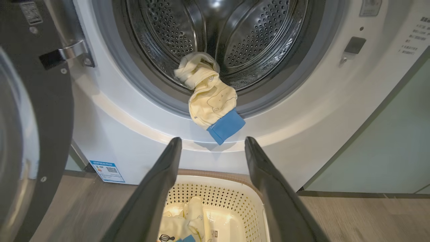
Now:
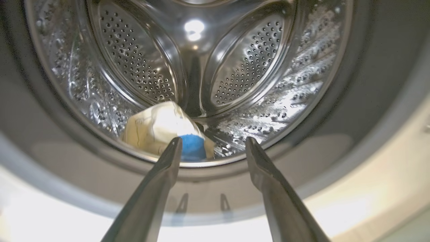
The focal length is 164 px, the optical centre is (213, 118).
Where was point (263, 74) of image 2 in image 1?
[270, 42]
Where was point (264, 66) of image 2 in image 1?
[271, 34]
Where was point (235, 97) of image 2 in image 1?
[245, 61]
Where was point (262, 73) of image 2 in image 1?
[269, 40]
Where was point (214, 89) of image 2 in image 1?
[227, 52]
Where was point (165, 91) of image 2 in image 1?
[187, 51]
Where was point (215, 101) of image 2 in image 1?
[227, 63]
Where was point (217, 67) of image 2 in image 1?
[231, 32]
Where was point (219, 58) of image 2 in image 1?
[233, 25]
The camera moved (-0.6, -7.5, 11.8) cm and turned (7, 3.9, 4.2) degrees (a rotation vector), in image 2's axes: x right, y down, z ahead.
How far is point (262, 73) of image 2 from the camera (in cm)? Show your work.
In image 1: (269, 40)
Lens distortion: small
Without the rotation = (269, 40) rotated by (-7, -3.9, -4.2) degrees = (250, 61)
Disparity in x = 250 - 262 = -12 px
Pixels from centre = 250 - 213 = 37 px
Depth = (focal length × move right - pixels from centre × move ahead) / disparity = (164 × (-0.6) - 37 × 11.8) / (-12) = (-98.4 - 436.6) / (-12) = -535 / (-12) = 44.6 cm
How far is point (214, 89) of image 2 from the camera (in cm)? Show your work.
In image 1: (227, 52)
Lens distortion: small
Without the rotation = (227, 52) rotated by (-7, -3.9, -4.2) degrees = (212, 74)
Disparity in y = 74 - 89 = -15 px
Pixels from centre = 74 - 118 = -44 px
Depth = (focal length × move down - pixels from centre × move ahead) / disparity = (164 × (-7.5) - (-44) × 11.8) / (-15) = (-1230 - (-519.2)) / (-15) = -710.8 / (-15) = 47.4 cm
